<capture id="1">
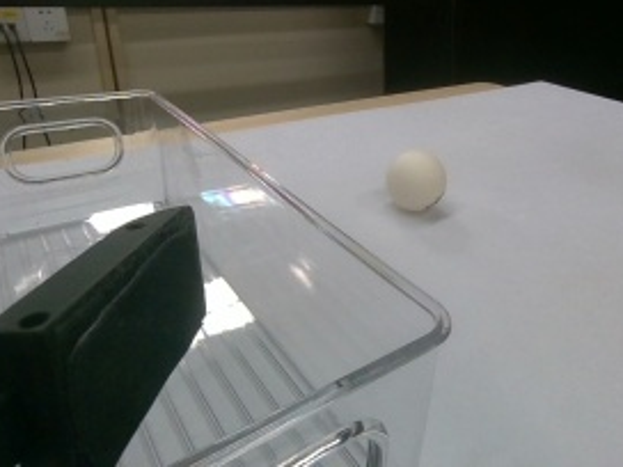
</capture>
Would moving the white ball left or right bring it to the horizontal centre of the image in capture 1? left
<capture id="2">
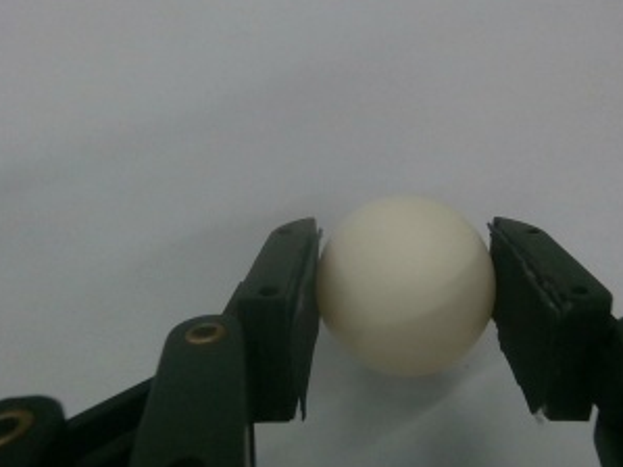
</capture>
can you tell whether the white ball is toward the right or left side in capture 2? right
